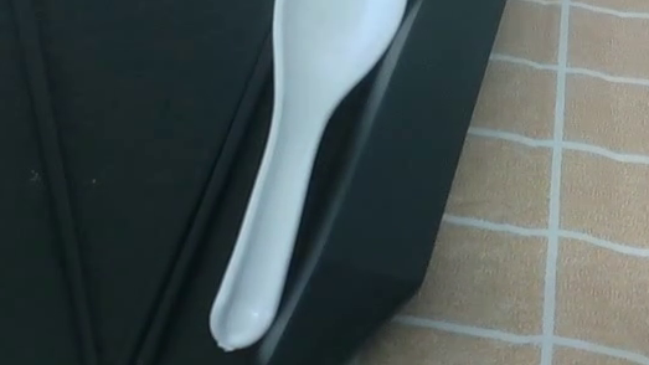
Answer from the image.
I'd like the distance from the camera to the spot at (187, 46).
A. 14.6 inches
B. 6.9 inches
A. 14.6 inches

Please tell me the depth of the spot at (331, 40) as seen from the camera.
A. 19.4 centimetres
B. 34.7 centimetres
B. 34.7 centimetres

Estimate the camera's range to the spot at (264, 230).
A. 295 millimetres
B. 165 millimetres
A. 295 millimetres

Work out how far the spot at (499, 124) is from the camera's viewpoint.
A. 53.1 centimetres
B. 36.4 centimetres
B. 36.4 centimetres

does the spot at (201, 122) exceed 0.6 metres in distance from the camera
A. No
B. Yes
A. No

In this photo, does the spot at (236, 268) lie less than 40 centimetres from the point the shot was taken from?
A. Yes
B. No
A. Yes

